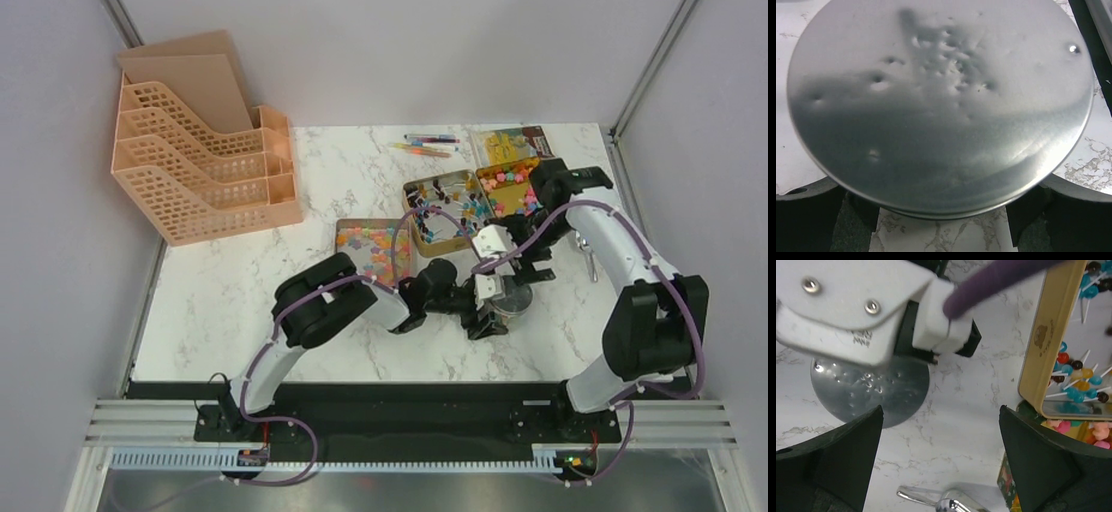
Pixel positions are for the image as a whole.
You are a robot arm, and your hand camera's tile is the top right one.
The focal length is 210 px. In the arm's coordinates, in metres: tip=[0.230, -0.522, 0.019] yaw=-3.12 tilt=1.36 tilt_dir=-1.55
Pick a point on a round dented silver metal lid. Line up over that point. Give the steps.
Round dented silver metal lid: pixel (944, 104)
Going straight down, the gripper lands at: (944, 152)
Error right in the picture ≈ 0.003 m
Error up in the picture ≈ -0.018 m (measured parallel to the ground, though from here the point appears above the landing spot)
Picture right, in the arm's axes = (cos(yaw), sin(yaw)) = (cos(-3.12), sin(-3.12)) = (-1.000, -0.022)
Picture up, in the arm's axes = (-sin(yaw), cos(yaw)) = (0.022, -1.000)
Move = error right × picture right + error up × picture up = 0.003 × (-1.000, -0.022) + (-0.018) × (0.022, -1.000) = (-0.003, 0.018) m
Goal = tip + move = (0.230, -0.522) + (-0.003, 0.018) = (0.227, -0.504) m
Distance to move = √((-0.003)² + 0.018²) = 0.018 m
Already lined up (within 0.02 m)? 0.018 < 0.02, so yes
